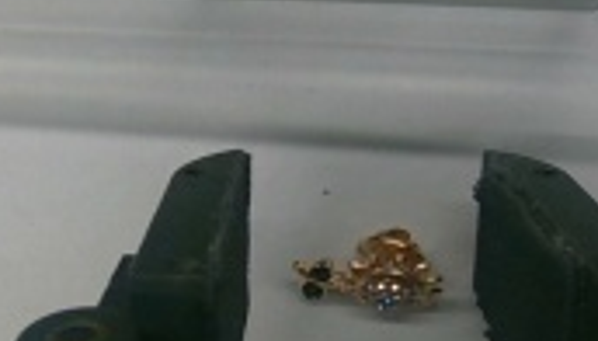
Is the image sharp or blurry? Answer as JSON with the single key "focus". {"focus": "blurry"}
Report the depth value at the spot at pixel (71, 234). 13 cm.
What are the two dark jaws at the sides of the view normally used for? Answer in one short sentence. They are used to grasp and hold objects.
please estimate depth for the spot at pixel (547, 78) 12 cm.
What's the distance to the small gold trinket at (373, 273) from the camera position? 11 cm.
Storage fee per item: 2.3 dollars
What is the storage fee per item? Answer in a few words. 2.3 dollars
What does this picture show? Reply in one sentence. A small gold-coloured piece that looks like jewellery, with dark and sparkling stones, lies on a pale surface between two dark gripper jaws.
